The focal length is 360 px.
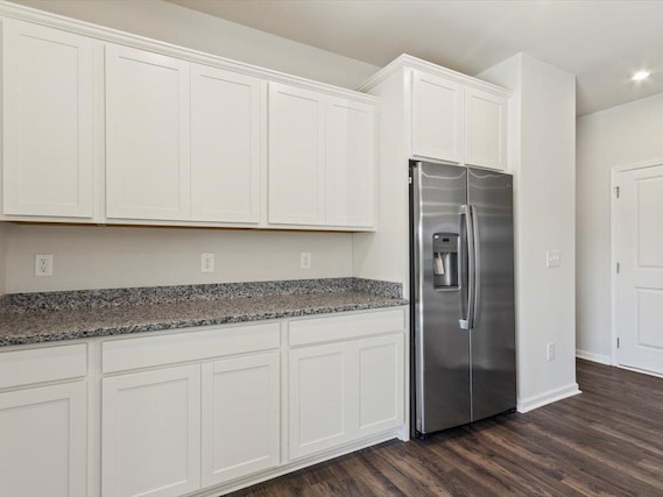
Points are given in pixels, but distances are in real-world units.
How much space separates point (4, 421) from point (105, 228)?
104 centimetres

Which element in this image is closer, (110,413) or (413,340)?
(110,413)

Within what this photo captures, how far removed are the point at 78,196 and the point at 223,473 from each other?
153cm

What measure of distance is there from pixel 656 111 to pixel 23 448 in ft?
17.7

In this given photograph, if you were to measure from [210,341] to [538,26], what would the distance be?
9.58 ft

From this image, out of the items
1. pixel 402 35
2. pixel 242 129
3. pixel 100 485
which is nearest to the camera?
pixel 100 485

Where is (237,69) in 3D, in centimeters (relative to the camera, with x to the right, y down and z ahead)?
(-55, -105, 207)

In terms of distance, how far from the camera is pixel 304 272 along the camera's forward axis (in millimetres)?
2687

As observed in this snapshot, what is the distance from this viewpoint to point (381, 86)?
260cm

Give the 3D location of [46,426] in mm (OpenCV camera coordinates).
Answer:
(-1148, 717, 1393)

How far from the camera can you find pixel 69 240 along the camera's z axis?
192 centimetres

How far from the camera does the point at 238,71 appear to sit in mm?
2082

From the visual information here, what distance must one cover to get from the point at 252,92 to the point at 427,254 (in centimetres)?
148

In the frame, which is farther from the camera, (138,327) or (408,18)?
(408,18)

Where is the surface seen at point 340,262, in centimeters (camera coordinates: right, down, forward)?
(7, 11, 285)

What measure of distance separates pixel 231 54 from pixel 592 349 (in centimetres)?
472

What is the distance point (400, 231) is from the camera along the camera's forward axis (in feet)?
7.83

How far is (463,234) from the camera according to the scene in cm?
247

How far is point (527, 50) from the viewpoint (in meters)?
2.83

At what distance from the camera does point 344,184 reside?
8.08ft

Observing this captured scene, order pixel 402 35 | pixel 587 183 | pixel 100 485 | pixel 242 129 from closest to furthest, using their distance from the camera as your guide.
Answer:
pixel 100 485
pixel 242 129
pixel 402 35
pixel 587 183

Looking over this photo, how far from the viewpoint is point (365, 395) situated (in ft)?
7.20

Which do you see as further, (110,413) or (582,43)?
(582,43)
